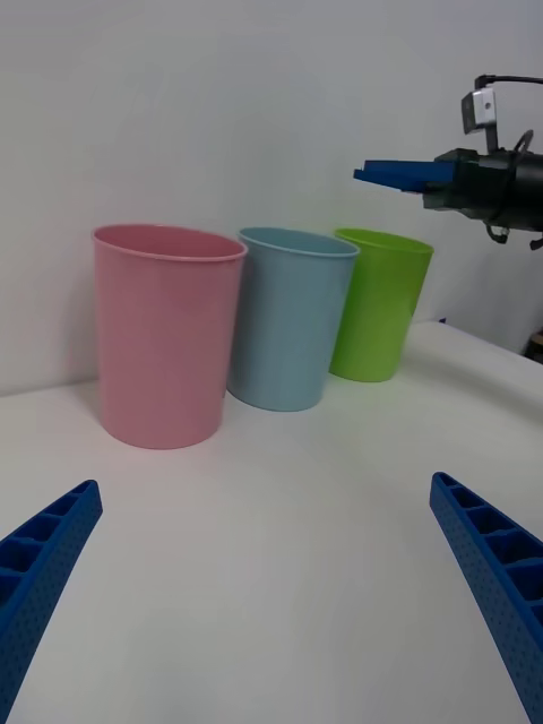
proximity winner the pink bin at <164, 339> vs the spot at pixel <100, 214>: pink bin at <164, 339>
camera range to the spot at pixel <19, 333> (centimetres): 51.0
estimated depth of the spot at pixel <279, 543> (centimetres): 38.4
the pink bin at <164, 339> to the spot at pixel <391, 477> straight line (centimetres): 28.1
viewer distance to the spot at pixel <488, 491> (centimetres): 47.9
